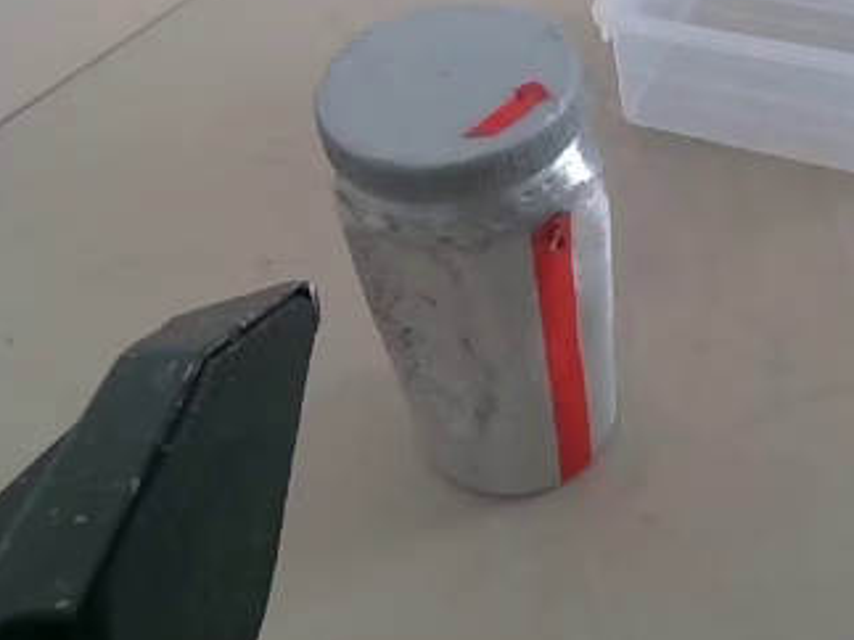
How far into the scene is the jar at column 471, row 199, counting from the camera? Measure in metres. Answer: approx. 0.180 m
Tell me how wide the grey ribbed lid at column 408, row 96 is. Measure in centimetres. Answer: approx. 4.7 cm
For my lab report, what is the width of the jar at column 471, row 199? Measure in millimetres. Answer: approx. 49 mm
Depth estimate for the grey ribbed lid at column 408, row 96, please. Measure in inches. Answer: approx. 7.2 in
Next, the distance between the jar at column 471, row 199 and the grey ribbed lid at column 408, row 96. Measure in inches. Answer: approx. 0.9 in
